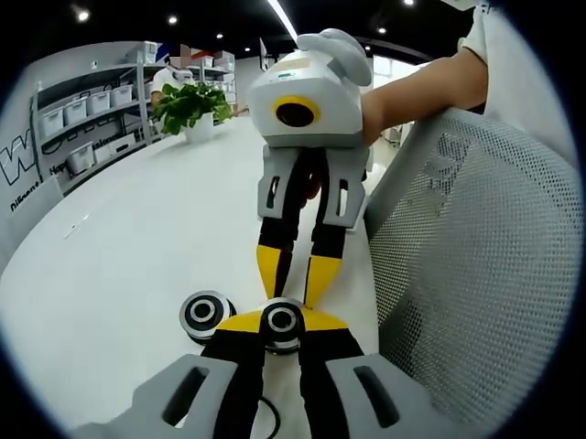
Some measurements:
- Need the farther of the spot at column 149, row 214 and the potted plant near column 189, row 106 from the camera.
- The potted plant near column 189, row 106
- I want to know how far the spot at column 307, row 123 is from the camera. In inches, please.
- 4.3 inches
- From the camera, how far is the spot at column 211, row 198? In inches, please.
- 12.0 inches
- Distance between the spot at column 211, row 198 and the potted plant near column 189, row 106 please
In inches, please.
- 23.3 inches
